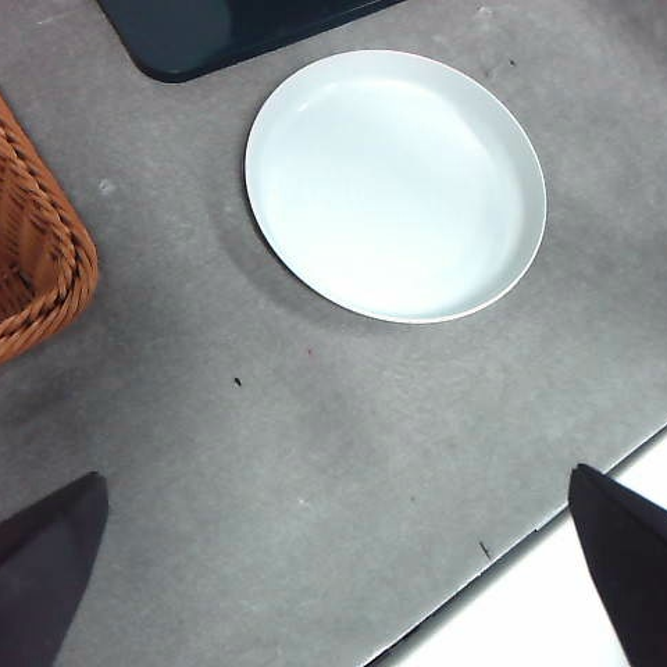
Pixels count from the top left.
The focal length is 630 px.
Quick one: is the plate under 4 in wide?

no

